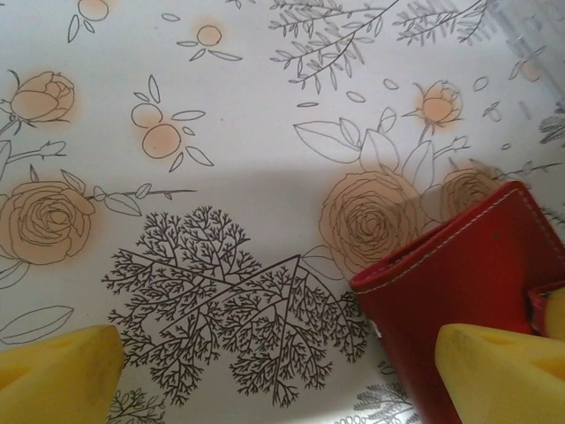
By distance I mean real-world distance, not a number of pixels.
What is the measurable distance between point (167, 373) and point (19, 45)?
115 millimetres

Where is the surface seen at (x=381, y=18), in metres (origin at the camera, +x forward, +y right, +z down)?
(0.135, 0.038, -0.077)

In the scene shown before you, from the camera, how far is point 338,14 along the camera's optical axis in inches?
5.17

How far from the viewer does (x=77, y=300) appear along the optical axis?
103mm

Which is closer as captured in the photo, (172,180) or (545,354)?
(545,354)

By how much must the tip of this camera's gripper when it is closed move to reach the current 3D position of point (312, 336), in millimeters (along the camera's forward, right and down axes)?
(20, 7, 7)

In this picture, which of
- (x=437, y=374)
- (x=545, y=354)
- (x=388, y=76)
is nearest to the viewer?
(x=545, y=354)

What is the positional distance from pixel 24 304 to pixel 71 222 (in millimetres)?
27

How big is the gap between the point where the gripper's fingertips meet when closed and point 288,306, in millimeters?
20

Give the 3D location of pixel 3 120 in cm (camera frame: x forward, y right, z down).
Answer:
(10.7, -8.8, -2.9)

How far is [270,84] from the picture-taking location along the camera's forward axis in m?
0.123

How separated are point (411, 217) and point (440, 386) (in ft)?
0.181

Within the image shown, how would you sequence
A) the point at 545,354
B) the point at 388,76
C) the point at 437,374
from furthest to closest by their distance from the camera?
the point at 388,76 > the point at 437,374 > the point at 545,354

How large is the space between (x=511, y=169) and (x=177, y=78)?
5.17 inches

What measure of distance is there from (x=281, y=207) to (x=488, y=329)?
0.069 metres

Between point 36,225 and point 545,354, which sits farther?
point 36,225

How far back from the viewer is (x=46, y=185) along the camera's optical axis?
10.6cm

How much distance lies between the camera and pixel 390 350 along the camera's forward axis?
0.107 m

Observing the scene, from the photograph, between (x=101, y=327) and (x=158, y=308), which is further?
(x=158, y=308)

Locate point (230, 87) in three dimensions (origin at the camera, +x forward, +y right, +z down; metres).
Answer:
(0.120, -0.019, -0.044)

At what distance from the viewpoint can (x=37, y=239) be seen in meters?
0.104

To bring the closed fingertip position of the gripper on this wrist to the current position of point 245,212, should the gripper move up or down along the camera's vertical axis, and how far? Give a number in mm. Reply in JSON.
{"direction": "up", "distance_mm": 34}

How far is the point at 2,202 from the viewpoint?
103 mm

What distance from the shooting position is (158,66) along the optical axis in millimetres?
117

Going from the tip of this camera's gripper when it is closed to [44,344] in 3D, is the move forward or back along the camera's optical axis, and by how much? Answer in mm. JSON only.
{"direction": "back", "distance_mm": 21}

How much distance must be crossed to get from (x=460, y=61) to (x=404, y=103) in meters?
0.033

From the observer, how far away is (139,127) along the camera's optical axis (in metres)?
0.113
